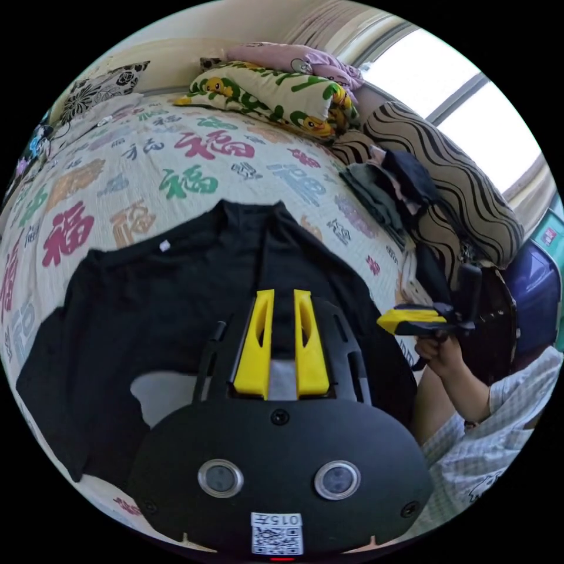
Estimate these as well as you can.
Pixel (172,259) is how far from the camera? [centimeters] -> 23.9cm
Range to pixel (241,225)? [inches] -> 12.4in
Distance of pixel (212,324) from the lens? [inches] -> 9.4in
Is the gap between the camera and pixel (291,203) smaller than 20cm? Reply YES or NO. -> NO
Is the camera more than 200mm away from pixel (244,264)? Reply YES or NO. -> YES
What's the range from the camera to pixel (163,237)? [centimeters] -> 24.3cm
